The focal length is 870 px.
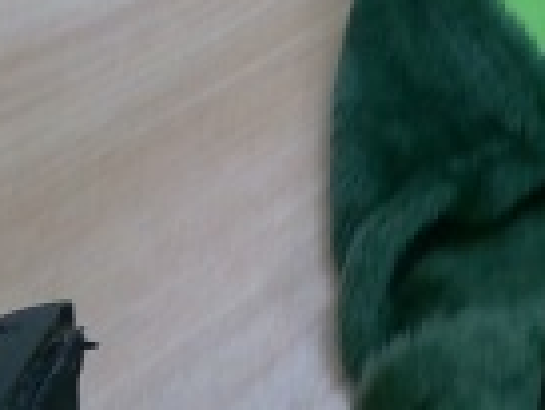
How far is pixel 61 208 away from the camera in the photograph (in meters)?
0.17

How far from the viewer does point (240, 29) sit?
196 mm

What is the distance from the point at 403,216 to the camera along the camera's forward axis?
0.529 ft

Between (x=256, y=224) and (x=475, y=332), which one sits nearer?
(x=475, y=332)

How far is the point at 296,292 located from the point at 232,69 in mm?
54

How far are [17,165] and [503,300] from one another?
0.315ft

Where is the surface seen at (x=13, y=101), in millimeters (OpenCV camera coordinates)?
(-53, -21, 179)

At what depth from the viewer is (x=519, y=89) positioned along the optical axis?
169 mm

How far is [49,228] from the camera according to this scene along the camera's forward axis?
0.16 m

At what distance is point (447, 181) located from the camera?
0.17 meters

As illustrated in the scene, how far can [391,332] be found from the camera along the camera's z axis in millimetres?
154

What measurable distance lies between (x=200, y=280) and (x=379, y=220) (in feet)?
0.12

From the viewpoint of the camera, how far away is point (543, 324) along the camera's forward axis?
0.455 feet

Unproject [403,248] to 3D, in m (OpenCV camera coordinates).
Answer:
(0.024, 0.008, 0.160)

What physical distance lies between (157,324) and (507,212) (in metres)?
0.07

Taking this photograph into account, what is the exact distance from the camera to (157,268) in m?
0.16

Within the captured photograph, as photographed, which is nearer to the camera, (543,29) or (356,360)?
(356,360)

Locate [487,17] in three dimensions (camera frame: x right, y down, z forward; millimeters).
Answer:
(41, -35, 174)

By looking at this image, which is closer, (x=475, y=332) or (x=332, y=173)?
(x=475, y=332)

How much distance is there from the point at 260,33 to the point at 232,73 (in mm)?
13
